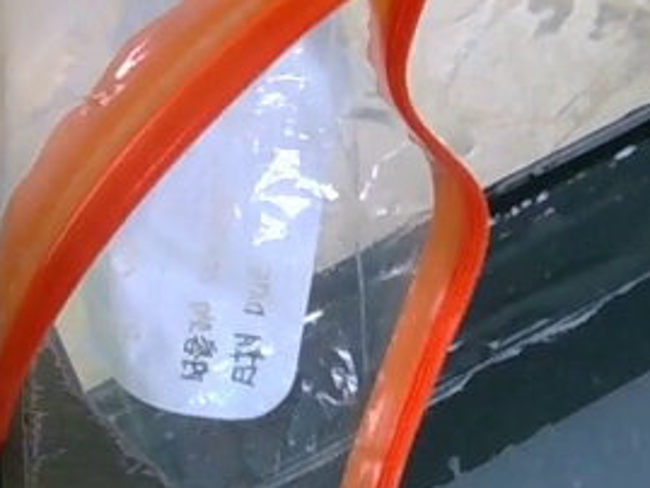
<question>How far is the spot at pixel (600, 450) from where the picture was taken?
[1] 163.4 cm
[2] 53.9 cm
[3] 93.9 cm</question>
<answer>2</answer>
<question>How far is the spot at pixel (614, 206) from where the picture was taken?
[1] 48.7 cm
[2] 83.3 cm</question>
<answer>1</answer>
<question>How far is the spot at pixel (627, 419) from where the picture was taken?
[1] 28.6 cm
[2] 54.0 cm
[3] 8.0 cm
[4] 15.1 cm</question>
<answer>2</answer>
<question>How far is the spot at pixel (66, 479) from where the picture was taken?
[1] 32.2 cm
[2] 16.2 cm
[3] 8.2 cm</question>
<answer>3</answer>
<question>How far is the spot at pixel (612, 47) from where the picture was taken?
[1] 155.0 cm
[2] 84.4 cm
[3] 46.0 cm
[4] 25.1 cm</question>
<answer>3</answer>
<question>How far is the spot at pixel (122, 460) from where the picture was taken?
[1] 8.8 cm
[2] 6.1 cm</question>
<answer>1</answer>
